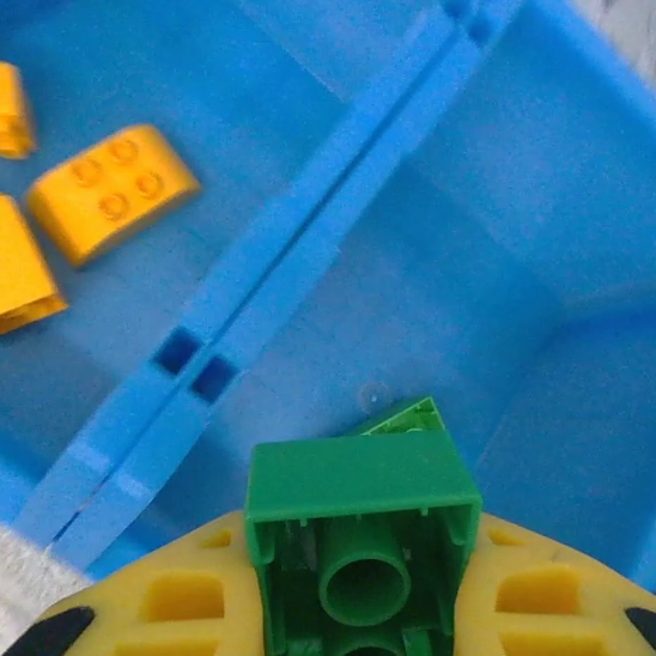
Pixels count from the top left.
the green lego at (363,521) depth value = 7.5 cm.
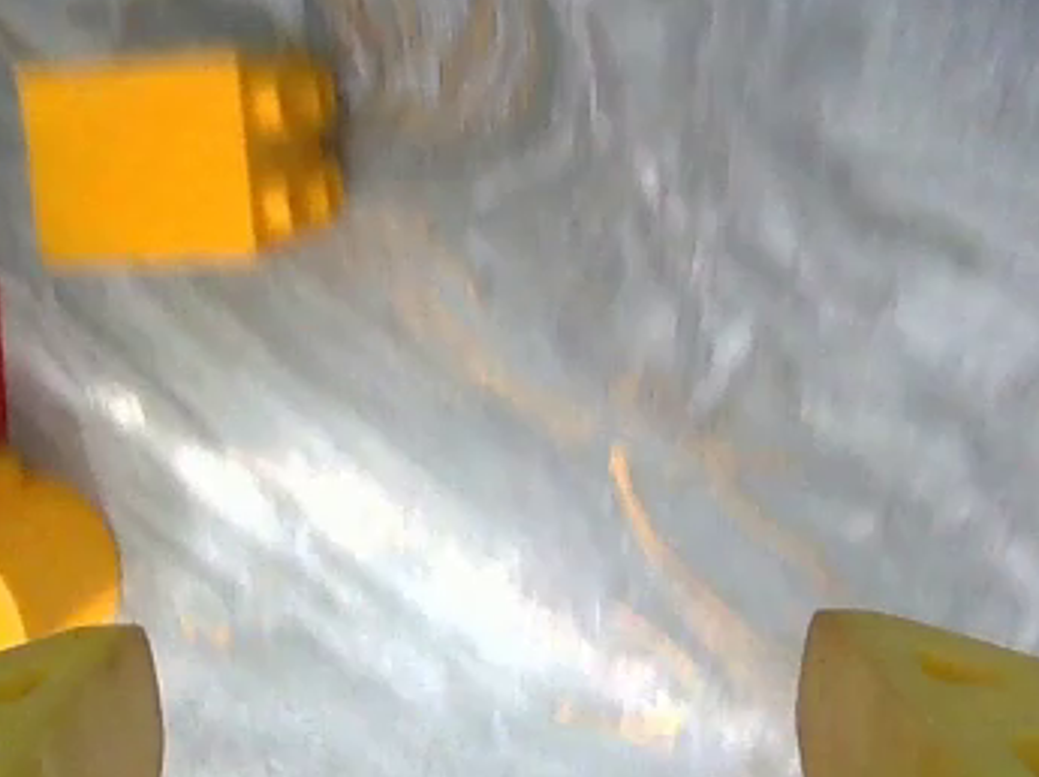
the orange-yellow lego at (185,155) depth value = 18.0 cm.
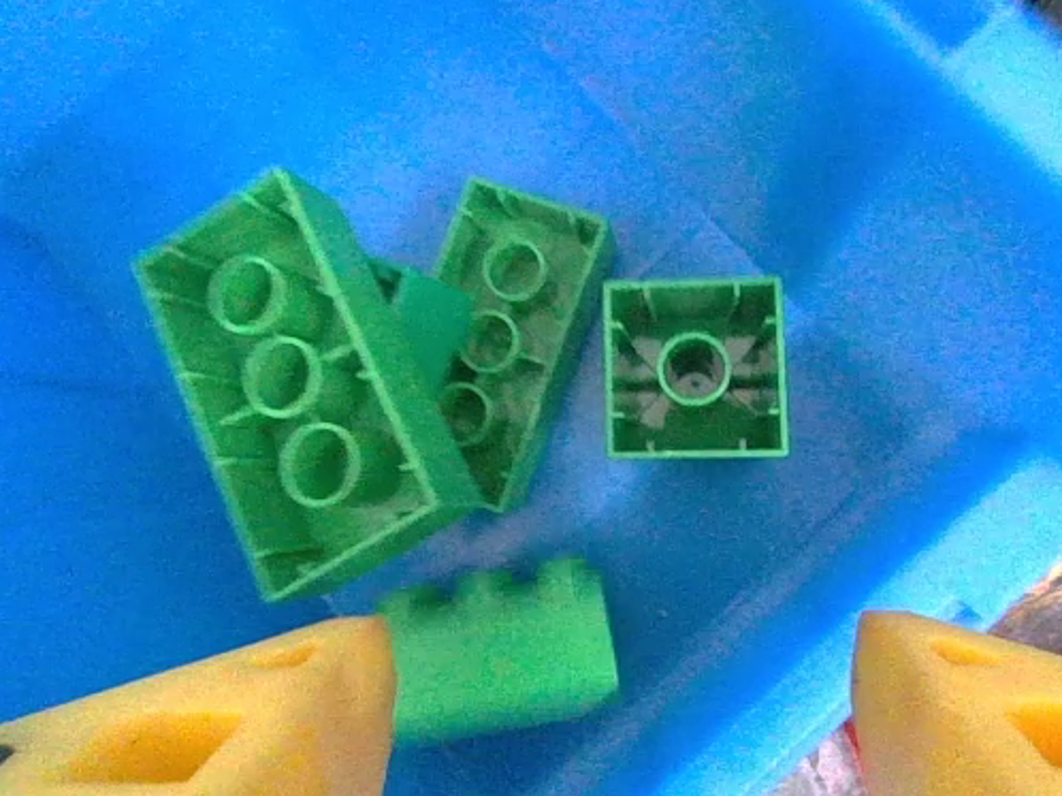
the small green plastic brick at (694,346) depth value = 14.8 cm.
